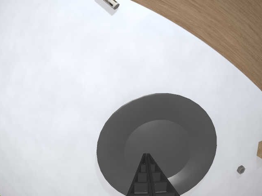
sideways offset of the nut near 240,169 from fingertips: right: 242 millimeters
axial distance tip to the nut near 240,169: 97 millimeters
